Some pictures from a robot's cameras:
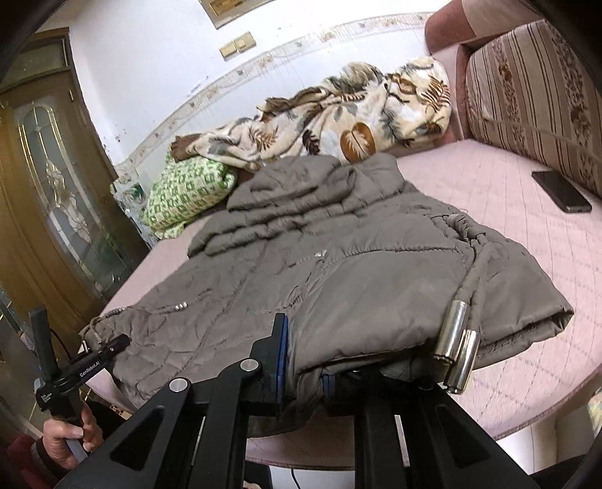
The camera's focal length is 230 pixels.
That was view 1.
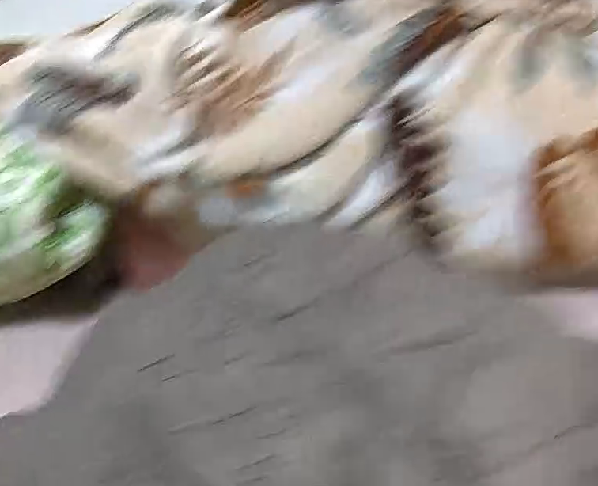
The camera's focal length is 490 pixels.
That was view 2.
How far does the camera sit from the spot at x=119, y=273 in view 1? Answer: The depth is 1061 mm.
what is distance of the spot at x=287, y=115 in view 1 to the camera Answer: Roughly 720 mm from the viewpoint.
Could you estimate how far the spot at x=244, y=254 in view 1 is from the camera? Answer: It's about 394 mm away.
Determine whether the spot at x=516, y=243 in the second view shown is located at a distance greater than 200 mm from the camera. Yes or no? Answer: Yes.
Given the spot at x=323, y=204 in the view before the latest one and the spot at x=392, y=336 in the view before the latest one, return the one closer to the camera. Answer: It looks like the spot at x=392, y=336 in the view before the latest one is nearer.
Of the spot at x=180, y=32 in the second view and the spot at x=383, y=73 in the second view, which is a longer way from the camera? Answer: I'd go with the spot at x=180, y=32 in the second view.
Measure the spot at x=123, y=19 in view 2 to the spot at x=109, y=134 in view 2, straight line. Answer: Close to 235 mm.
